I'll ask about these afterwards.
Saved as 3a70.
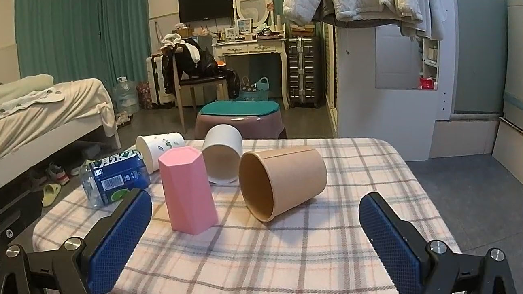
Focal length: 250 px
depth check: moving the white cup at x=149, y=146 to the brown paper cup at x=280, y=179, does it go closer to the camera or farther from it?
Closer
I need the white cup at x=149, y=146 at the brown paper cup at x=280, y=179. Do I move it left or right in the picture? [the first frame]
Right
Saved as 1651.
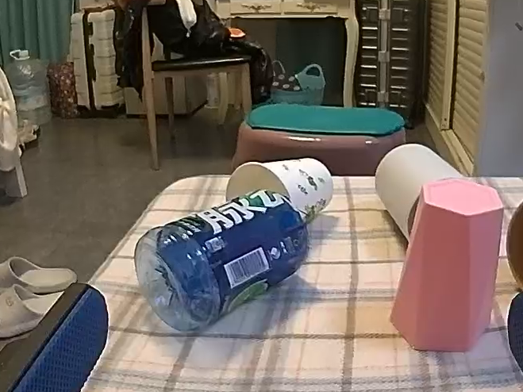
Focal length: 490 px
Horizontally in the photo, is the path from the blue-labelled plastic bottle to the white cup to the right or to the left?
Right
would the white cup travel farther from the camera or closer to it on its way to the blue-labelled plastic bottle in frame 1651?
Closer
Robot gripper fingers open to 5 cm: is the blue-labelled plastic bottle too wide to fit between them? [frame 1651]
Yes
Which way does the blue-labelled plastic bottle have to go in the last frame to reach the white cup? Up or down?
Up
